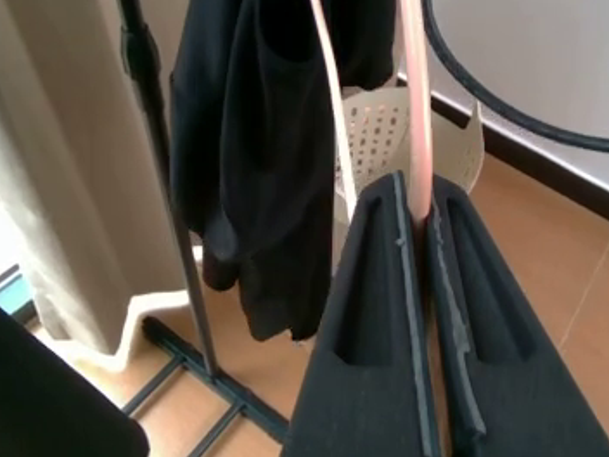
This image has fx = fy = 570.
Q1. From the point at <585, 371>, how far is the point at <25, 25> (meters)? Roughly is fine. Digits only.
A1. 1.2

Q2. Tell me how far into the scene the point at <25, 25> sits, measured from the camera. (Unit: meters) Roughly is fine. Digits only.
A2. 0.7

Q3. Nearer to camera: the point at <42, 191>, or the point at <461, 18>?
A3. point at <42, 191>

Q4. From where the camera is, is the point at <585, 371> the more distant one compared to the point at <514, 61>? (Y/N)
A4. N

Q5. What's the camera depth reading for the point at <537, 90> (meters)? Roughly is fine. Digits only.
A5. 1.4

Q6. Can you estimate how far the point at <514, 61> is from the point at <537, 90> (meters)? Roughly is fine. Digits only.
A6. 0.1

